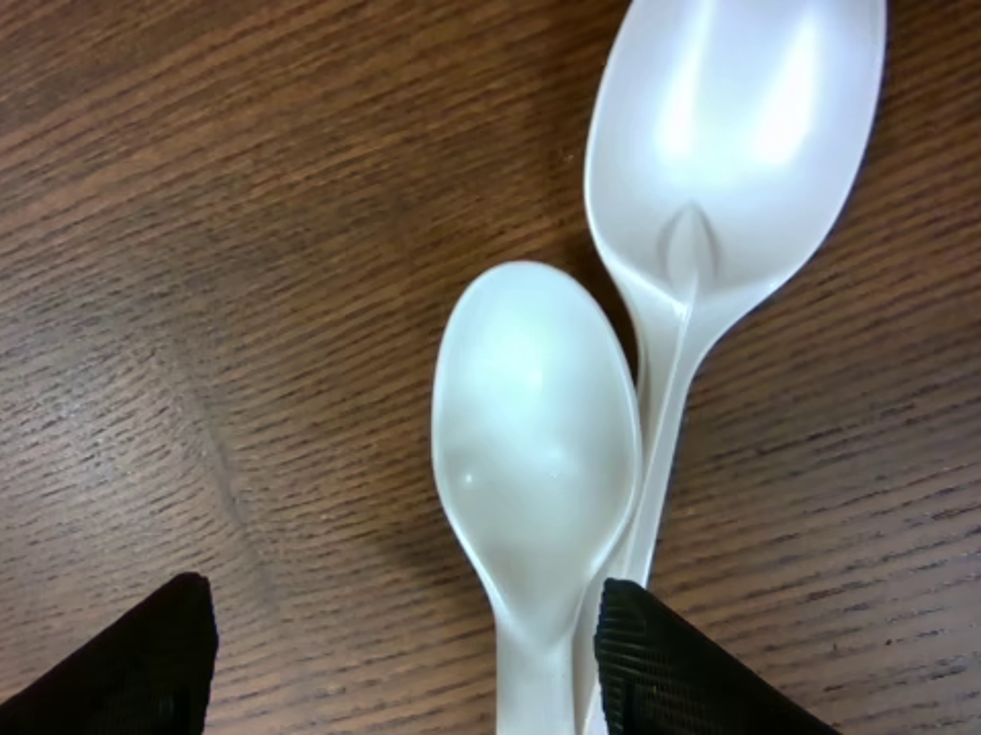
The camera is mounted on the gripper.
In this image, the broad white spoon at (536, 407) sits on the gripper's right.
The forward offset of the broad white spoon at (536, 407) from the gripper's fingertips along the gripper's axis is 2.1 cm.
